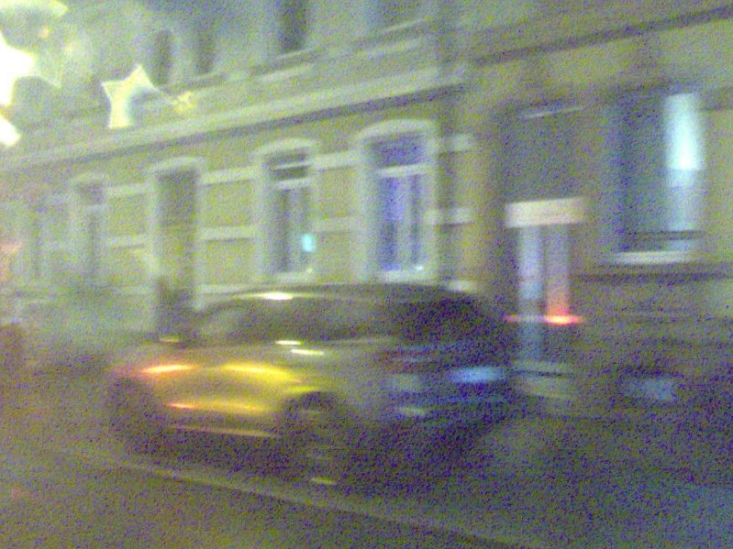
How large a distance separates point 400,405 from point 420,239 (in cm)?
665

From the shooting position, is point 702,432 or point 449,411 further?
point 702,432

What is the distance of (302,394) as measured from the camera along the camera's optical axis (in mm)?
7607

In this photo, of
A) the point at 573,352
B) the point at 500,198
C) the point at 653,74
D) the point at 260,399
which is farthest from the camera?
the point at 500,198

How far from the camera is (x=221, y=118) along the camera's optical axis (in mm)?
15991

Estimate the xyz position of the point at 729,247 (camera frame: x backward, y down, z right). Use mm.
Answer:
(-9868, -283, 3995)

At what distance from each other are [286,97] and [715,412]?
27.4ft

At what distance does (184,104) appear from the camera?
660 inches

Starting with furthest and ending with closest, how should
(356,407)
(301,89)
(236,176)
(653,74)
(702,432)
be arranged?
(236,176), (301,89), (653,74), (702,432), (356,407)

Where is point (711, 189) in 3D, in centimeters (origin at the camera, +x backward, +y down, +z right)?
(-999, -92, 383)

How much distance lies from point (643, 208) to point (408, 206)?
358 cm

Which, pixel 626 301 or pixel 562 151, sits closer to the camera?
pixel 626 301

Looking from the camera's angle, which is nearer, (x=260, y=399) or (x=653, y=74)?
(x=260, y=399)

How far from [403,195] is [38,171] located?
1044 cm

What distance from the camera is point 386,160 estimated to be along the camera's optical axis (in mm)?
14043

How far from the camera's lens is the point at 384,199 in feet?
45.7

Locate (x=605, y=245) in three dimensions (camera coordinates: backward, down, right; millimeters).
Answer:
(-11029, -345, 2910)

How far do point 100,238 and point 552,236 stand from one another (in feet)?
35.4

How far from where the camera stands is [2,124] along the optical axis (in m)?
21.7

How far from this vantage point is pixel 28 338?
19.5 metres

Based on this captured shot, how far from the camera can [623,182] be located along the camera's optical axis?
1105 cm

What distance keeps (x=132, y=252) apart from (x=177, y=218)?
1.07 metres

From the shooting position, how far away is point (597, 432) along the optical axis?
10147mm
